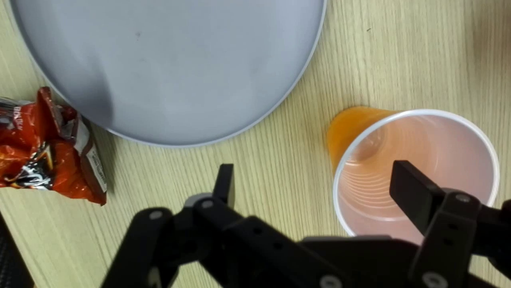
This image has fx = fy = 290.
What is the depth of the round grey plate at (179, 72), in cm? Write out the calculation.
Physical span ≈ 23.3 cm
Opposite edges: (43, 73), (302, 73)
Span in pixels = 302 - 43 = 259 px
Distance from the camera = focal length × physical span / span in pixels = 290 × 23.3 / 259 = 26.1 cm
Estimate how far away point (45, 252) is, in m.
0.34
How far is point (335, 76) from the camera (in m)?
0.27
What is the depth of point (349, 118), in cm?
23.7
